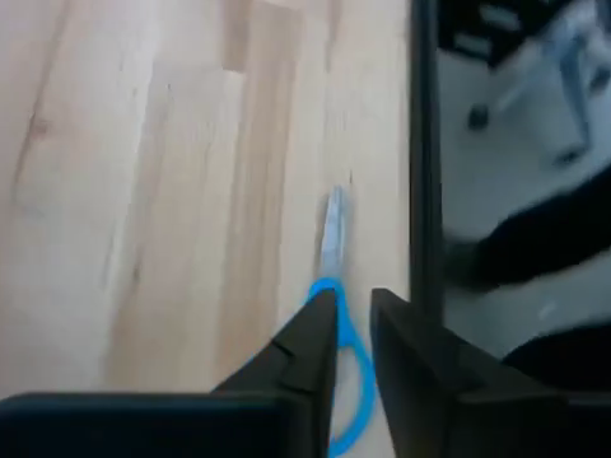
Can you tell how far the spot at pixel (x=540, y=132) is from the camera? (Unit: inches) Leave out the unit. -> 54.8
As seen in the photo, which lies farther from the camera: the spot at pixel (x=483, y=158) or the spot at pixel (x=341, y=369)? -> spot at pixel (x=483, y=158)
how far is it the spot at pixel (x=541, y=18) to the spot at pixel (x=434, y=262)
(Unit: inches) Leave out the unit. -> 14.2
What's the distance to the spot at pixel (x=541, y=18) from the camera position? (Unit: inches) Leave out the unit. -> 16.6
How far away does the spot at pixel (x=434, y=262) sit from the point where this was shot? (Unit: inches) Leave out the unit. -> 8.7
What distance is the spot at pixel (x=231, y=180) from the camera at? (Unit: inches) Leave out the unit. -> 7.9
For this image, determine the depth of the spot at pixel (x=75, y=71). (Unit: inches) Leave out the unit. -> 7.5
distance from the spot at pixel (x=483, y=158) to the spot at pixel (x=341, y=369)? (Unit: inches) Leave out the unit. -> 49.4
